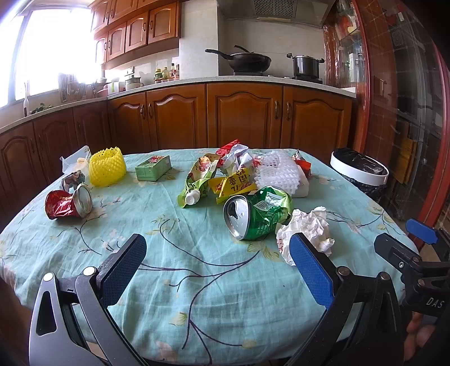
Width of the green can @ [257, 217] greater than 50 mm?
yes
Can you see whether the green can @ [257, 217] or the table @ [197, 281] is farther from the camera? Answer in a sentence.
Comparing the green can @ [257, 217] with the table @ [197, 281], the object at greater depth is the green can.
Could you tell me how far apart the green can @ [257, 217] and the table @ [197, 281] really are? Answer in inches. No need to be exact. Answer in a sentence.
The real-world distance between the green can @ [257, 217] and the table @ [197, 281] is approximately 4 in.
